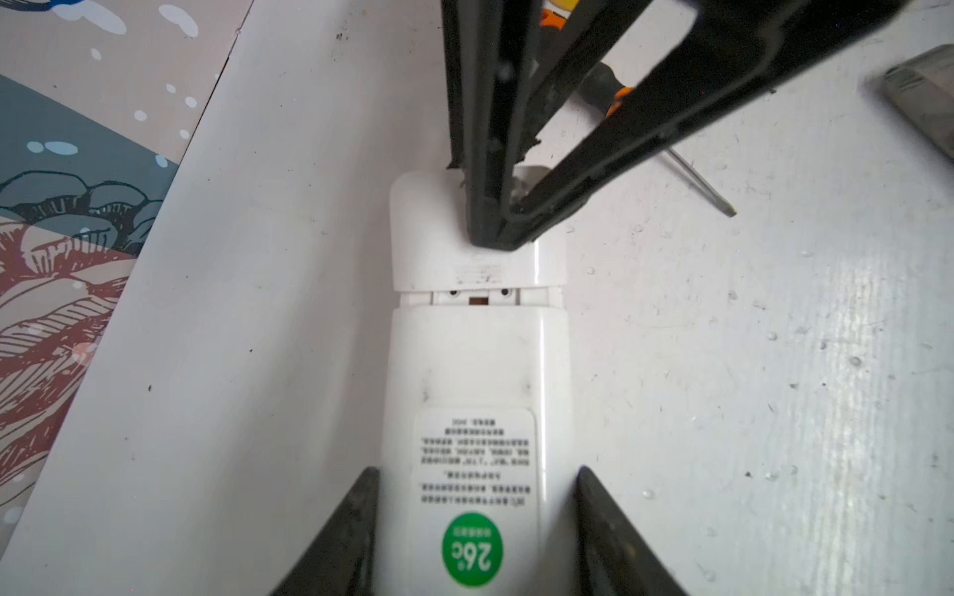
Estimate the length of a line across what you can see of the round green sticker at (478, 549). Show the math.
Real size ~ 1.4 cm
Endpoints: (442, 549), (503, 549)
Size in pixels = 503 - 442 = 61 px
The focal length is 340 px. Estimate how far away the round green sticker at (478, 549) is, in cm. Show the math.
Depth = focal length * real size / size in pixels = 340 * 1.4 / 61 = 7.8 cm
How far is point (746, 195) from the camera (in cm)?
16.3
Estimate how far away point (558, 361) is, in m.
0.093
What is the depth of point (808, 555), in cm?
12.8
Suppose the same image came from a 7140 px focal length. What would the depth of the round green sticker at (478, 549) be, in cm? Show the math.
Depth = focal length * real size / size in pixels = 7140 * 1.4 / 61 = 163.9 cm
